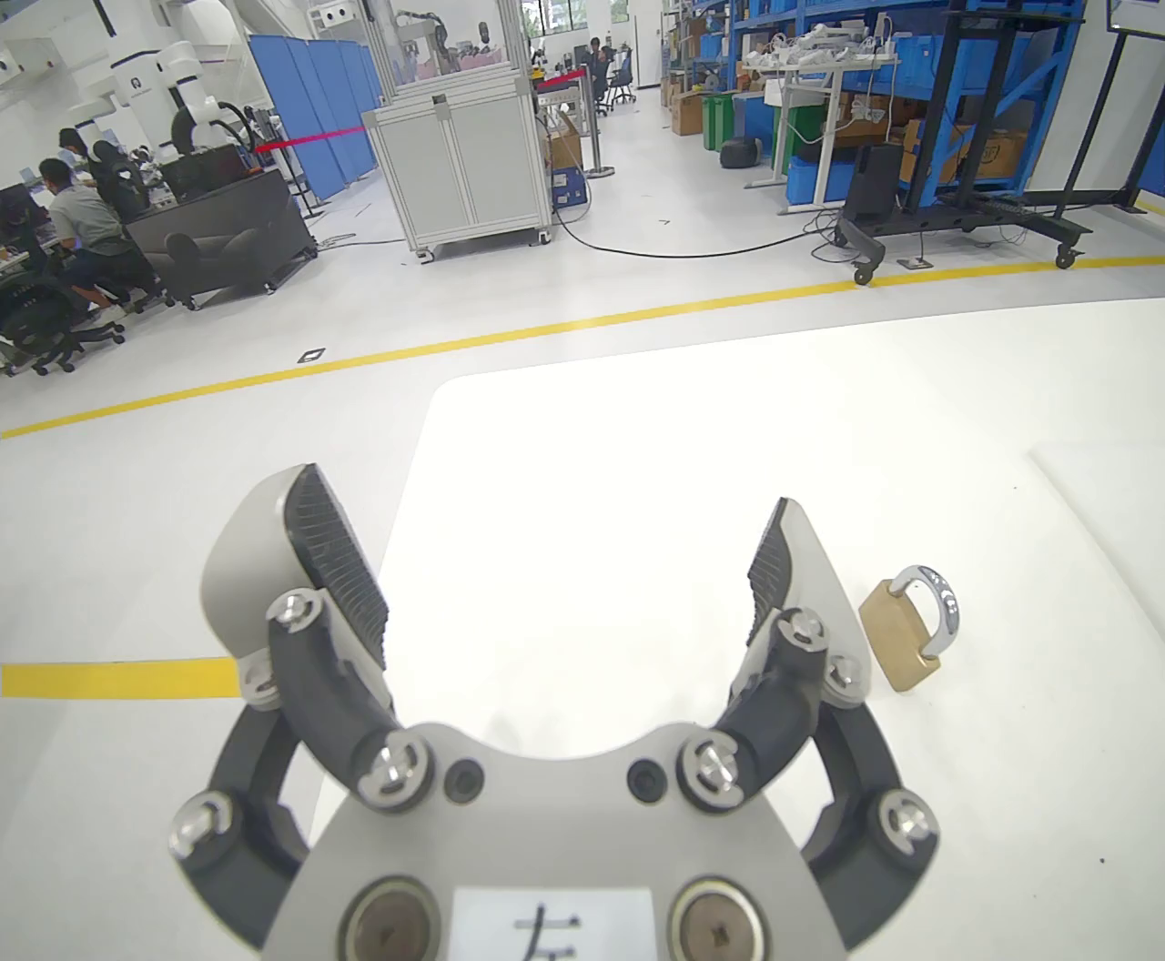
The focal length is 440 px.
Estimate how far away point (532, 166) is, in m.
2.62
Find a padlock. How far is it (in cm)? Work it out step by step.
Location: (902, 636)
Edges: (889, 579), (937, 668)
Size in pixels = sqrt((937 - 889)**2 + (668 - 579)**2) = 101 px
Actual size ~ 4.3 cm
Distance = focal length * actual size / size in pixels = 440 * 4.3 / 101 = 18.7 cm
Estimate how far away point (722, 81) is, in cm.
435.9
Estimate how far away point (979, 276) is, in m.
1.74
